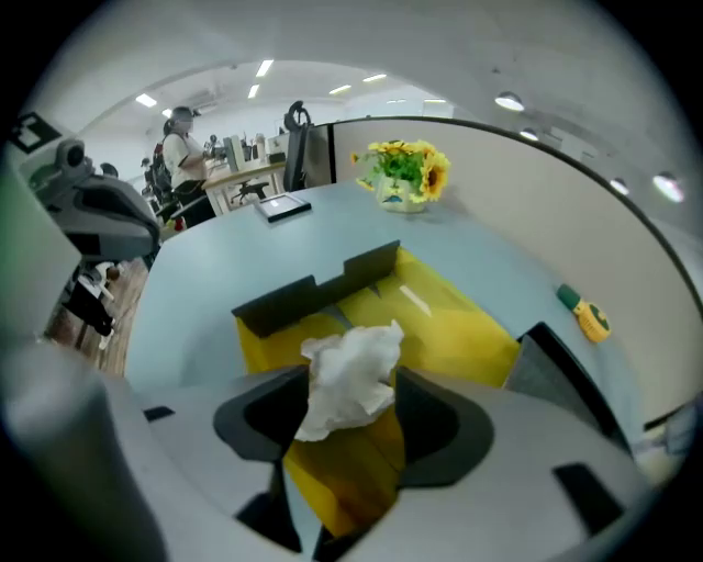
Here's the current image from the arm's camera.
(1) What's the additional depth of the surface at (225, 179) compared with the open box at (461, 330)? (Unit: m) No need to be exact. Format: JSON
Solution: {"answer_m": 0.80}
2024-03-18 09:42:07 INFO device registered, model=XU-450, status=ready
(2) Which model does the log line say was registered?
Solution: The log line gives the model as XU-450.
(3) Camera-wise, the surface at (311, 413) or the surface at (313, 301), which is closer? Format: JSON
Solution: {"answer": "surface at (311, 413)"}
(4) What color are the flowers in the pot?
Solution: The flowers are yellow.
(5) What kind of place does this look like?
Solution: It looks like an office with desks and ceiling lights.
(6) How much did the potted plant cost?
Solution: The photo can't show what the plant cost, so I can't tell.
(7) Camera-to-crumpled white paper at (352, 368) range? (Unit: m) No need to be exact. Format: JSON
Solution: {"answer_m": 0.11}
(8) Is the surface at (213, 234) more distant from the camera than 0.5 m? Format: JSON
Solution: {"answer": false}
